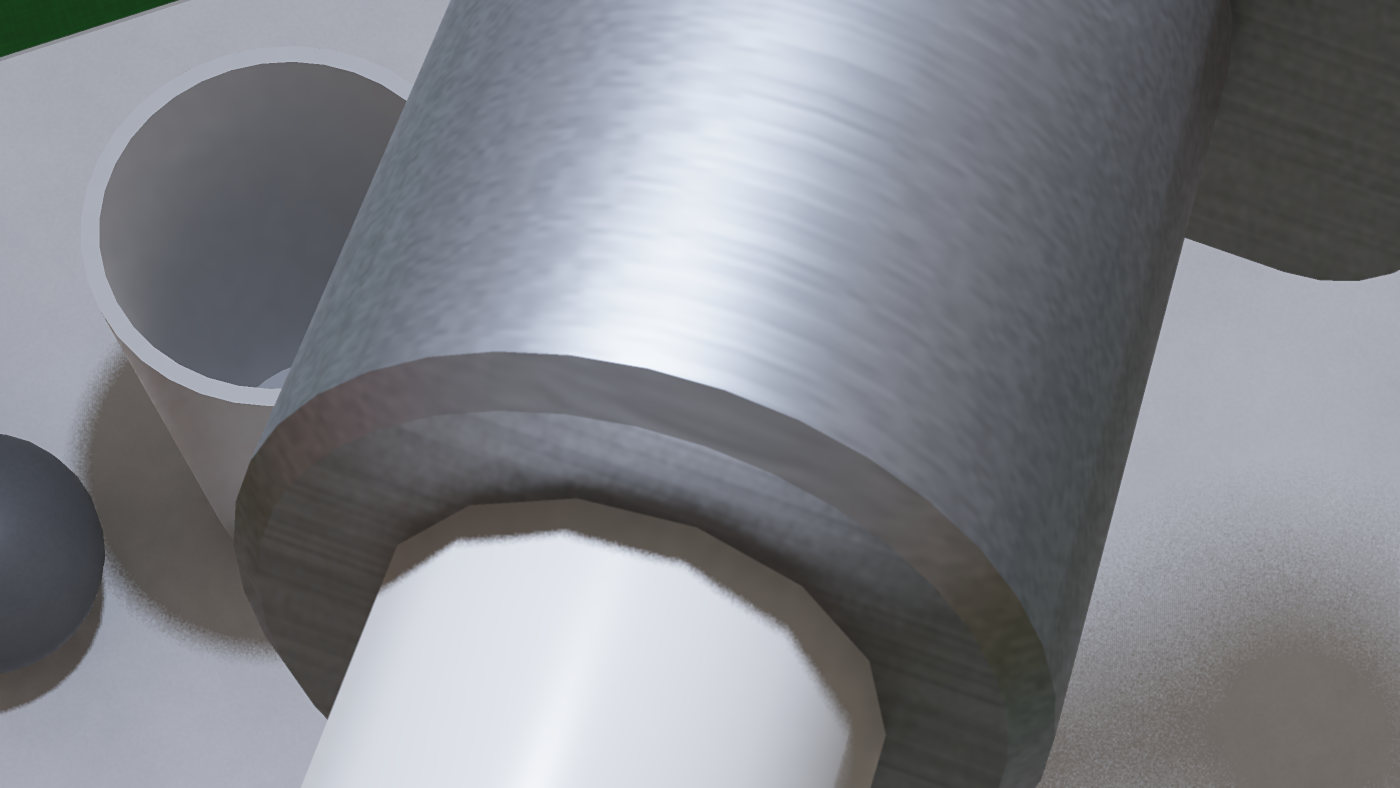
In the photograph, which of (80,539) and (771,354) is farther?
(80,539)

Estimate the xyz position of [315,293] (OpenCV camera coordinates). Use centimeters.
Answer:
(-6.9, -1.8, 74.9)

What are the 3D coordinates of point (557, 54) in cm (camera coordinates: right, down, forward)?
(-1.1, -2.6, 31.8)

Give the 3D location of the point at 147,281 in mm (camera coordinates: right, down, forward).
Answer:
(-94, -19, 705)

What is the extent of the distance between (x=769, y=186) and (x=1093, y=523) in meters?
0.038

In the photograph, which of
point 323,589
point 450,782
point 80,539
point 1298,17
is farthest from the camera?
point 80,539

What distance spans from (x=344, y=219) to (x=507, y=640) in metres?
0.438

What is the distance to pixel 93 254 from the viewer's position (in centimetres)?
67.1

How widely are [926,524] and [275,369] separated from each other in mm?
479

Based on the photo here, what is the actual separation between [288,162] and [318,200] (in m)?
0.013

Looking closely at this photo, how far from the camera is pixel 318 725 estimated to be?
2.439 ft

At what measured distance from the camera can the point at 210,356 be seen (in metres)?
0.744

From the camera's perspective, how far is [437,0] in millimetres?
805

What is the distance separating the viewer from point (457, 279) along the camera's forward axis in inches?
11.95

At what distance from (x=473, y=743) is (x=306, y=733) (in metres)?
0.459

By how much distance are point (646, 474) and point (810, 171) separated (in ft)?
0.088

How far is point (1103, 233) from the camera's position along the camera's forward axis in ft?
1.058

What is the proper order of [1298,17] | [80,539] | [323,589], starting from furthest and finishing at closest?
[80,539] → [1298,17] → [323,589]

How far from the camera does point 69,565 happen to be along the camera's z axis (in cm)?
72.1

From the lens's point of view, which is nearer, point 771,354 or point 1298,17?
point 771,354

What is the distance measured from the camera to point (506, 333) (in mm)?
297

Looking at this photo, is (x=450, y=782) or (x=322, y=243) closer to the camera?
(x=450, y=782)

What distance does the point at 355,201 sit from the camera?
0.720m
